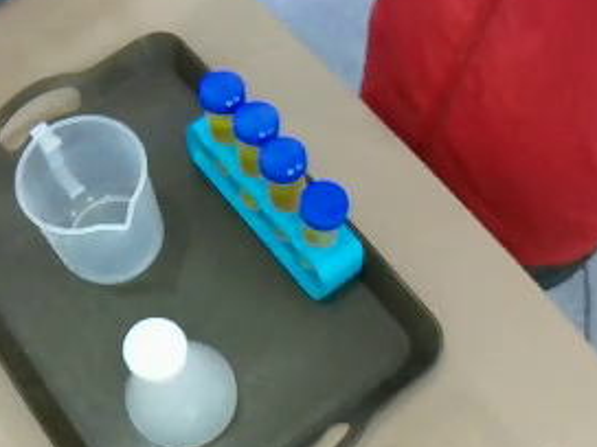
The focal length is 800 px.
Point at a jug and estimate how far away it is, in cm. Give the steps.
Position in the image: (82, 185)
Edges: (67, 119), (107, 283)
Apparent span = sqrt((107 - 67)^2 + (283 - 119)^2) = 169 px
Actual span: about 13.1 cm
Distance from the camera = focal length * actual span / apparent span = 800 * 13.1 / 169 = 62.0 cm
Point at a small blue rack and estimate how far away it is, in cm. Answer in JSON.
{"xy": [321, 270], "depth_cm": 58.1}
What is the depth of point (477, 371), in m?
0.60
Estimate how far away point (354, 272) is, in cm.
60.2
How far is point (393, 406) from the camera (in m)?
0.59
